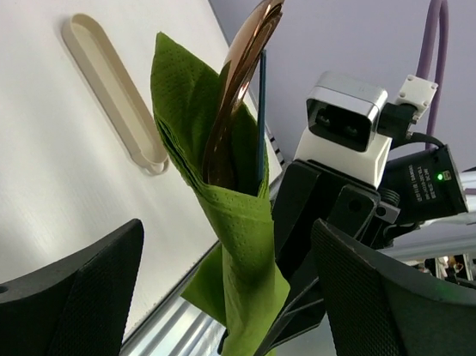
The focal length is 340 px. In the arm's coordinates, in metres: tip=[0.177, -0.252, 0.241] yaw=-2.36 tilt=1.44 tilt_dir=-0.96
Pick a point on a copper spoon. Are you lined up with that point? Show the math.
Copper spoon: at (251, 39)
Where the gripper would land if it went straight down: (226, 226)
Offset right in the picture ≈ -0.045 m (measured parallel to the ground, though from here the point appears right of the landing spot)
Offset up in the picture ≈ 0.040 m
Picture right, in the arm's axes = (cos(yaw), sin(yaw)) = (cos(-2.36), sin(-2.36)) = (-0.710, -0.704)
Picture up, in the arm's axes = (-sin(yaw), cos(yaw)) = (0.704, -0.710)
Move = offset right × picture right + offset up × picture up = -0.045 × (-0.710, -0.704) + 0.040 × (0.704, -0.710) = (0.060, 0.003) m
Target = tip + move = (0.177, -0.252) + (0.060, 0.003) = (0.237, -0.249) m
Distance to move = √(0.060² + 0.003²) = 0.060 m
Lined up (within 0.02 m)? 0.060 ≥ 0.02, so no
